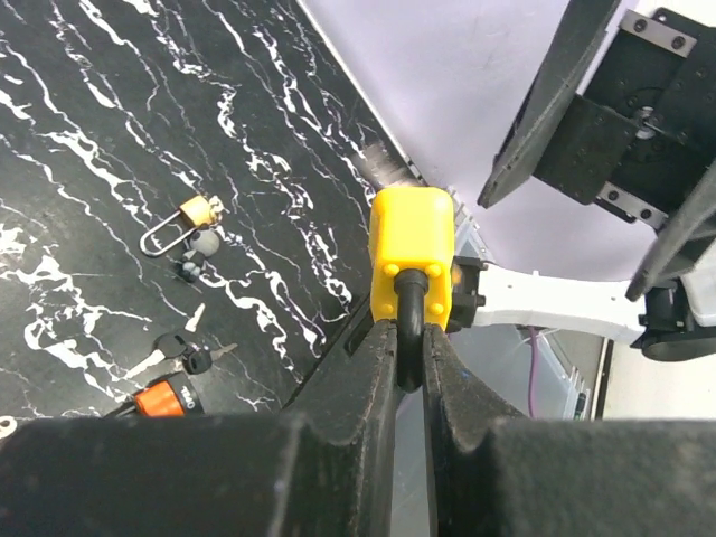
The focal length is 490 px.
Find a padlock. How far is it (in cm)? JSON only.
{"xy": [199, 209], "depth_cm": 48.1}
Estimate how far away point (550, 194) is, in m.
0.79
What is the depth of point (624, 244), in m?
0.80
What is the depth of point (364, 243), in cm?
66.7
